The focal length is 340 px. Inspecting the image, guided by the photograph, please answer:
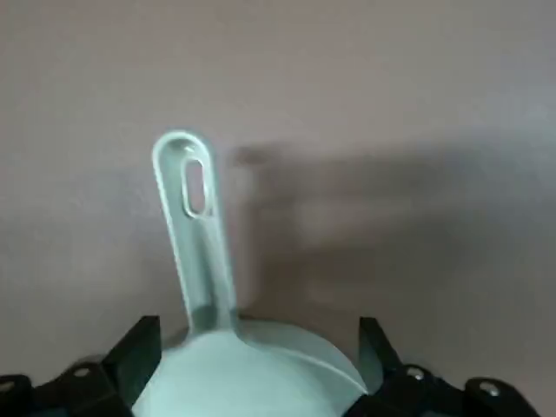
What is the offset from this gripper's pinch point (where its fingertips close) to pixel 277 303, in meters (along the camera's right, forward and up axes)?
(0.007, 0.113, -0.021)

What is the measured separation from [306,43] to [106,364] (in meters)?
0.239

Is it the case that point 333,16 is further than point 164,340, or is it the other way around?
point 164,340

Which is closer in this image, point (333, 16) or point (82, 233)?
point (333, 16)

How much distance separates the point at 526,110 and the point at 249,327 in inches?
10.15

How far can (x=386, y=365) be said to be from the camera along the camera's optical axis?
104mm

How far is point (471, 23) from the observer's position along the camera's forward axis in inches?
9.59

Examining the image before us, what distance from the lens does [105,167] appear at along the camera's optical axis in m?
0.266

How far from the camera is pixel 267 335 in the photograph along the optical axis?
225 mm

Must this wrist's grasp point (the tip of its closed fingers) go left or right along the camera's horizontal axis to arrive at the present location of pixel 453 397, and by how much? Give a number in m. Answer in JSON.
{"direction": "right", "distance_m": 0.057}

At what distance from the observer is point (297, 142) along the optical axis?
258 mm

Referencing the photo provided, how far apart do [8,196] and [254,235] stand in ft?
0.669

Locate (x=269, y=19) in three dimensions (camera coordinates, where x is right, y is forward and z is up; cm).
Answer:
(-0.7, 25.1, 14.5)

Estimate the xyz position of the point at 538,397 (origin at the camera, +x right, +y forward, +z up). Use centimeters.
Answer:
(20.4, 26.5, -14.6)

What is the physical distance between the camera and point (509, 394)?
86mm

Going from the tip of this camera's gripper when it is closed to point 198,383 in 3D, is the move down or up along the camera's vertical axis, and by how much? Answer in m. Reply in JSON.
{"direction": "down", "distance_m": 0.057}

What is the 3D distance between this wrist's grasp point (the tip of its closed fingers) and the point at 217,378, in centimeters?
8.1

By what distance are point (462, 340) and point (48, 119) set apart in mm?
373

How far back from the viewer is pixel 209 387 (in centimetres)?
21.2

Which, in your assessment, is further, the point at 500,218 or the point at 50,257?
the point at 50,257

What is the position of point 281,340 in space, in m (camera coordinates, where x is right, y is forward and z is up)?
(0.001, 0.220, -0.084)

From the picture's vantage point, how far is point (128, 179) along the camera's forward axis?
26.7 cm

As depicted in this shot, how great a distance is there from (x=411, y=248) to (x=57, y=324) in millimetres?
296

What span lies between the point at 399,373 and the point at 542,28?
0.913 ft

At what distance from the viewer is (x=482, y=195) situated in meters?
0.254
